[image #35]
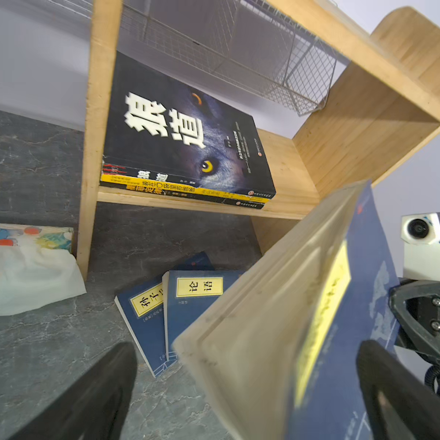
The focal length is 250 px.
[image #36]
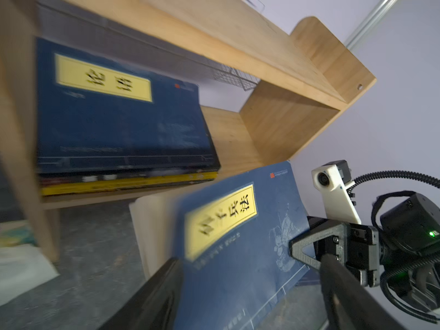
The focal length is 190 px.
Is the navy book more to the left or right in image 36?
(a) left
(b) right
a

